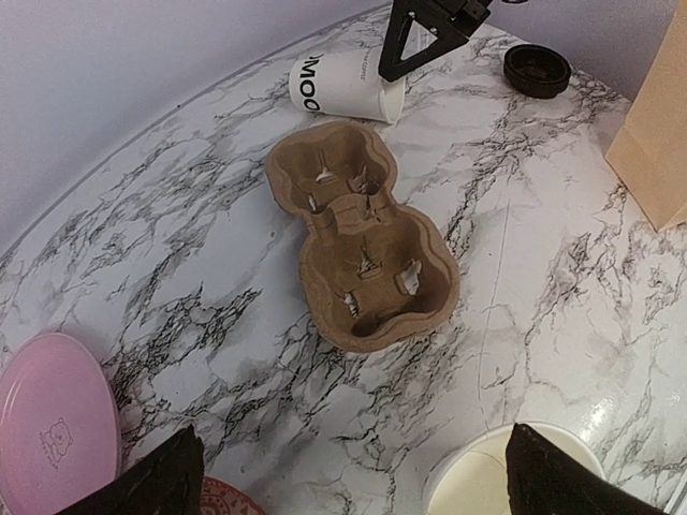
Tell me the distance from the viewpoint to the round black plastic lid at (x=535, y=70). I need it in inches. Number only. 15.5
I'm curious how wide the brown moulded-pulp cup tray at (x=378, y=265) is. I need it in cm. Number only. 9.3
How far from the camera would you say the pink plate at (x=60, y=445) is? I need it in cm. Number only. 23.1
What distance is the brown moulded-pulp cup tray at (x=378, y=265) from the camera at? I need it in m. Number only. 0.295
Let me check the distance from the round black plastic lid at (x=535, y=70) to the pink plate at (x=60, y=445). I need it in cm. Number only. 68.6
